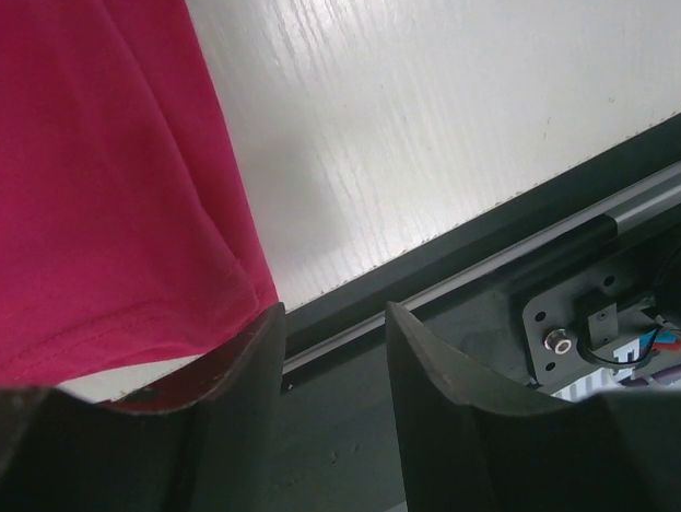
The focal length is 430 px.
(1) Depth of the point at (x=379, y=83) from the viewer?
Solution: 15.2 cm
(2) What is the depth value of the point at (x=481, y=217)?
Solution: 19.0 cm
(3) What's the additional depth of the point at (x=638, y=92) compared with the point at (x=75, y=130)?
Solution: 5.6 cm
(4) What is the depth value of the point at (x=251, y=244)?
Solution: 15.7 cm
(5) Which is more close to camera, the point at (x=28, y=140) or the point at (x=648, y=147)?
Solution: the point at (x=28, y=140)
